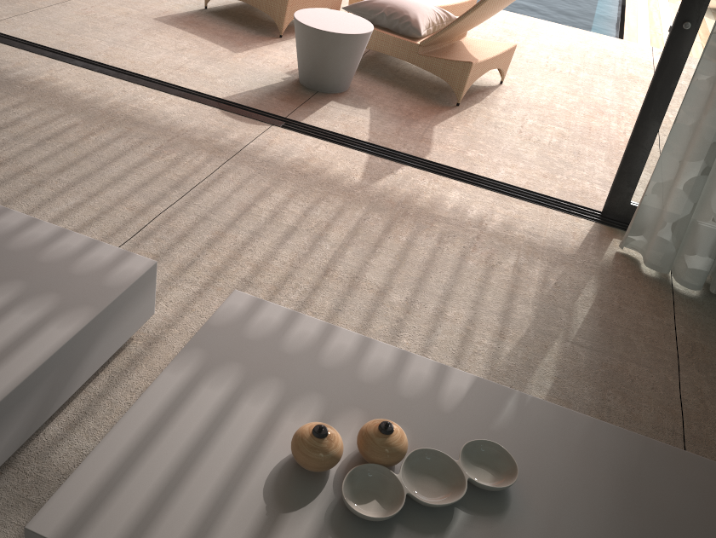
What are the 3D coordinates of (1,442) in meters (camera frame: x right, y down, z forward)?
(-0.84, 0.41, 1.80)

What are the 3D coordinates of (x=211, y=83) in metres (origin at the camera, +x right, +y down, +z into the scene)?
(-0.84, -1.06, 4.21)

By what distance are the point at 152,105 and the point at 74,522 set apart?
2664mm

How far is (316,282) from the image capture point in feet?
9.05

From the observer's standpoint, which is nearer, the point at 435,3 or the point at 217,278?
the point at 217,278

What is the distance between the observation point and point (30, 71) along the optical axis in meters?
3.87

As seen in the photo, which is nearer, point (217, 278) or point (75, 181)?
point (217, 278)

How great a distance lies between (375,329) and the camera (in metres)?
2.59

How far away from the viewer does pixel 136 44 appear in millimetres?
4518

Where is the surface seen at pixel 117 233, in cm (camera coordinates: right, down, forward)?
(-90, -13, 280)

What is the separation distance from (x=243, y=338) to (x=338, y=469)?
48 centimetres

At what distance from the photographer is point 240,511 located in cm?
162

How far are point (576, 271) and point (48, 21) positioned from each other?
11.7 feet

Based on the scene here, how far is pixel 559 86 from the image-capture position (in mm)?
5230

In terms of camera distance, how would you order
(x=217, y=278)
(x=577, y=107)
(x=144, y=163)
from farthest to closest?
(x=577, y=107), (x=144, y=163), (x=217, y=278)

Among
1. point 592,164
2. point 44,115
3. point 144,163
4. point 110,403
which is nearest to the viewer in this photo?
point 110,403

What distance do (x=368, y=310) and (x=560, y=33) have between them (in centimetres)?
475

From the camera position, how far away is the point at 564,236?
337 cm

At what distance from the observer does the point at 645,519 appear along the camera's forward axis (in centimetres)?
179

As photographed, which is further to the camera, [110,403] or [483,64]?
[483,64]

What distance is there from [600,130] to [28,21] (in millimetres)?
3627

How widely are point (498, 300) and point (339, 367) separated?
1.02 meters

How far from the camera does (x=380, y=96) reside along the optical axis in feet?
14.7
